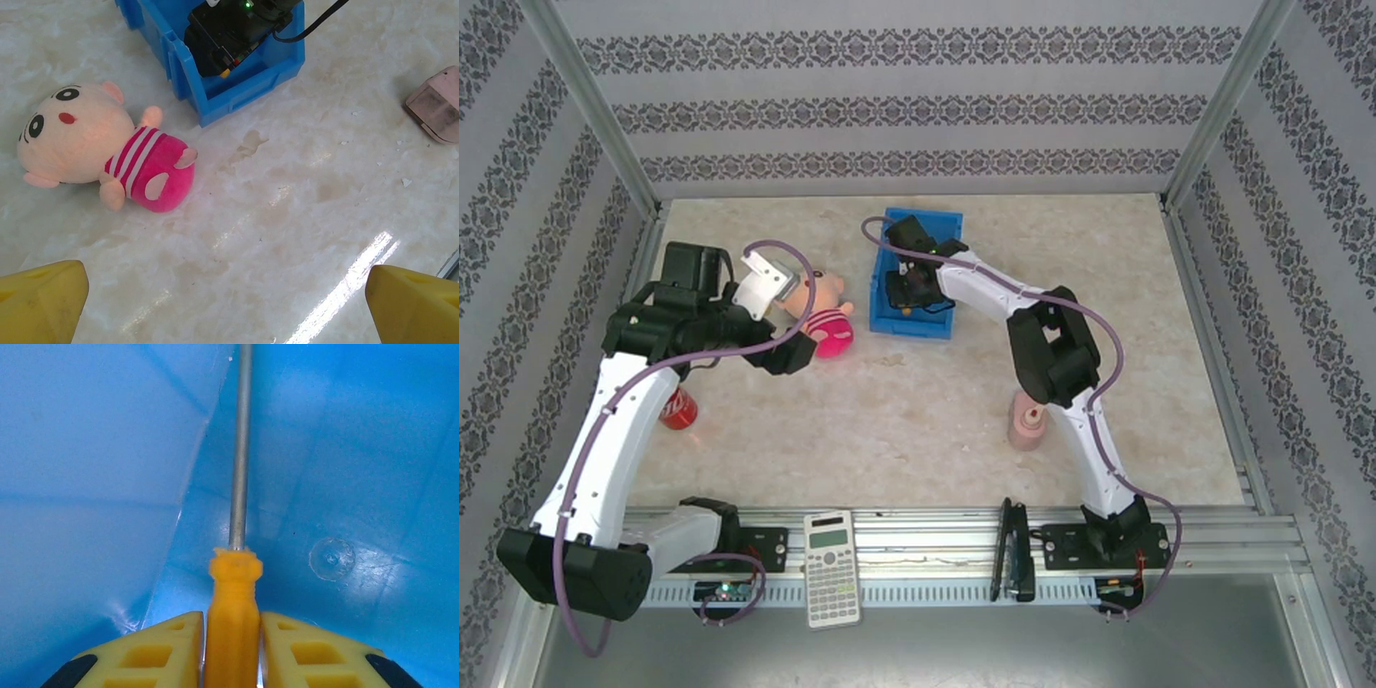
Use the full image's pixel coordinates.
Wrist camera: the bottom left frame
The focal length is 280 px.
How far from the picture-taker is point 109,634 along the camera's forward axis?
99 millimetres

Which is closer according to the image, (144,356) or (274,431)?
(144,356)

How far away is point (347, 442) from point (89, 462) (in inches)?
3.46

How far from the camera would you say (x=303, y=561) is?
0.361 feet

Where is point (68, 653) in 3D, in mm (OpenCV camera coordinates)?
(-46, 38, 79)

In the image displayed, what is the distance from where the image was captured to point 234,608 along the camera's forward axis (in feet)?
0.257

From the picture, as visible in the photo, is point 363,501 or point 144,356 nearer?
point 144,356

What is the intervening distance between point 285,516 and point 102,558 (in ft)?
0.220

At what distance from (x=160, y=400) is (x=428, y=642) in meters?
0.122

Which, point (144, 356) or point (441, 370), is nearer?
point (144, 356)

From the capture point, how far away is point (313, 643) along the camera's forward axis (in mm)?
71

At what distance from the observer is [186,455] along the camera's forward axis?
0.107 meters

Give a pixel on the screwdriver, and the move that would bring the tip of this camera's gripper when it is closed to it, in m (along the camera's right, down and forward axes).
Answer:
(234, 630), offset (0.001, -0.004, -0.015)

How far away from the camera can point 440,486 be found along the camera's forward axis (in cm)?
9.9

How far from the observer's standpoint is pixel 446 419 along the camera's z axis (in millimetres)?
98

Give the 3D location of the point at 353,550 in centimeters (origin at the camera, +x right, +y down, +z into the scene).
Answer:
(4.7, 1.2, 10.6)

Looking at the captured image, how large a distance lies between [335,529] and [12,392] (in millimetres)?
100

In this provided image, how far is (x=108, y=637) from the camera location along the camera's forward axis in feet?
0.324
